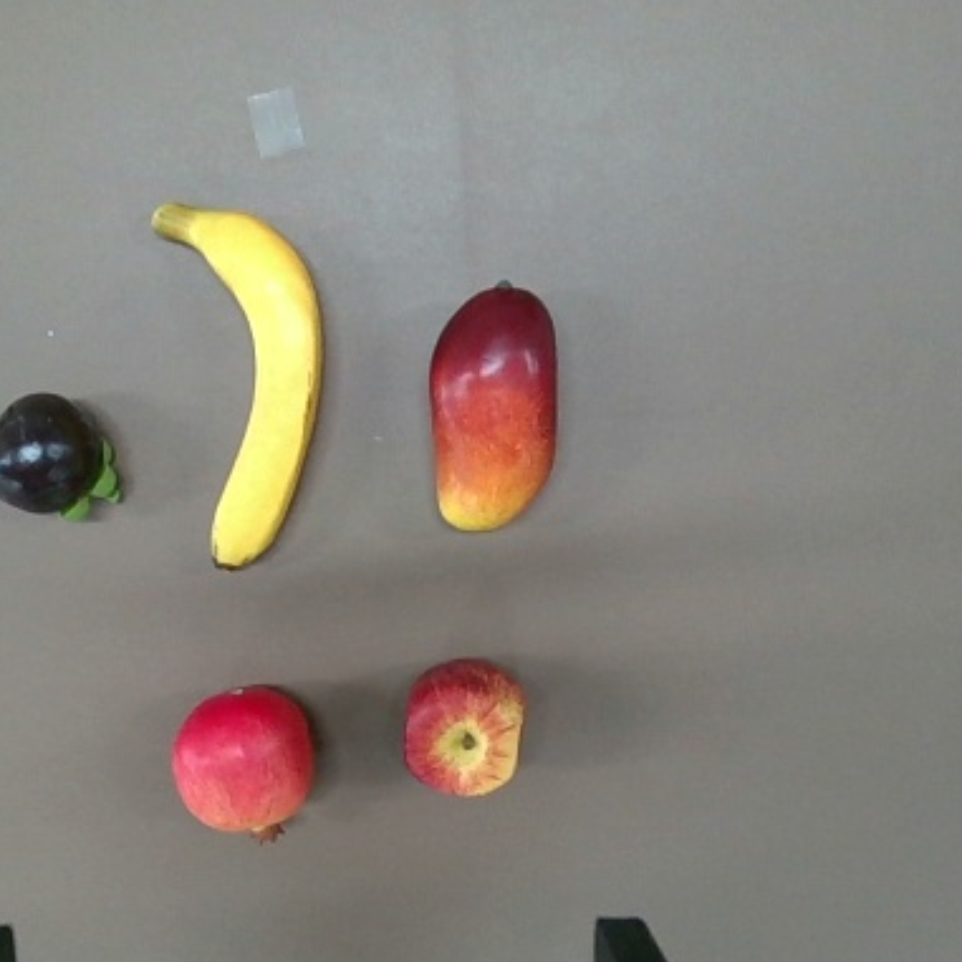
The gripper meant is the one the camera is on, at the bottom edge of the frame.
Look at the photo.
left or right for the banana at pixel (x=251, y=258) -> Left
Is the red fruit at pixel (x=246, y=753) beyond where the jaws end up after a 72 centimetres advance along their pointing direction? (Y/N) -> N
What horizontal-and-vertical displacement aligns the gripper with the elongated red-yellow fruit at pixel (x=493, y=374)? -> 6.6 centimetres to the right, then 13.0 centimetres up
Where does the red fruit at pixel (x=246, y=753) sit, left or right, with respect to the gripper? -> Left
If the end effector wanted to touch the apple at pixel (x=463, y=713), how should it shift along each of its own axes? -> 5.6 centimetres to the right, then 4.0 centimetres down, then 34.0 centimetres forward
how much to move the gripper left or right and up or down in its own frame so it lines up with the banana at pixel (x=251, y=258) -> 5.1 centimetres to the left, then 19.0 centimetres up
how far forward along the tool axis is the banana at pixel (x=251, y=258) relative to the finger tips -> 33.9 centimetres
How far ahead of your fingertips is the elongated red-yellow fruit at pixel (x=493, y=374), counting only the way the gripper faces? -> 31.2 centimetres
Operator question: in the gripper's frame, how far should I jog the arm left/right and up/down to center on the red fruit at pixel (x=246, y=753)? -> 5.8 centimetres to the left, then 6.3 centimetres down
